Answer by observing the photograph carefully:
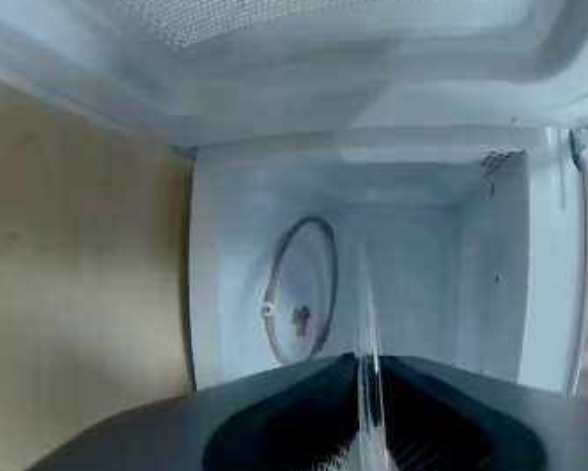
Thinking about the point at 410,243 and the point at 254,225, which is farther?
the point at 410,243

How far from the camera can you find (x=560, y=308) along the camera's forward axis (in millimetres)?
88

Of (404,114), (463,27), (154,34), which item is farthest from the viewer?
(404,114)

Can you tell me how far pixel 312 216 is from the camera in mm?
315

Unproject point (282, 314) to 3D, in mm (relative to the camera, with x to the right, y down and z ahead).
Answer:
(-13, 78, 266)

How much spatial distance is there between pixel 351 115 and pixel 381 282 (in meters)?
0.291

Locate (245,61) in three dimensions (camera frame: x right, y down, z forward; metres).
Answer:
(-0.021, -0.065, 0.093)

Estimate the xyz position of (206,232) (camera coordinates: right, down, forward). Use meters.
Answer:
(-0.060, -0.002, 0.186)

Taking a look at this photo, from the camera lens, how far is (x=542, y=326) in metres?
0.092

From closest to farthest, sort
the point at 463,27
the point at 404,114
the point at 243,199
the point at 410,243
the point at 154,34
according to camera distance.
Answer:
the point at 463,27 → the point at 154,34 → the point at 404,114 → the point at 243,199 → the point at 410,243

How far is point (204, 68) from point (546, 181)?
166mm

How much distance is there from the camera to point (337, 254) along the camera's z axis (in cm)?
38.6

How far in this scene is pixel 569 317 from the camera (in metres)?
0.085

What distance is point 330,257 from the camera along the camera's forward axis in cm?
37.1

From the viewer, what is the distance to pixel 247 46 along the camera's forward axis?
0.086m

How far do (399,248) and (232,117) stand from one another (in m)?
0.287

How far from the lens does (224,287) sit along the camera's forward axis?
0.186 m

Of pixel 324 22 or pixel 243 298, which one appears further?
pixel 243 298

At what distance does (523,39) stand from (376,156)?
9.1cm

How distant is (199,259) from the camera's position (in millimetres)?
188

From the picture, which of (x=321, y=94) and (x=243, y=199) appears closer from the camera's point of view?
(x=321, y=94)

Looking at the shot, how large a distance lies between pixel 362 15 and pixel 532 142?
0.104 meters

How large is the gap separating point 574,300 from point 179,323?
0.836 ft
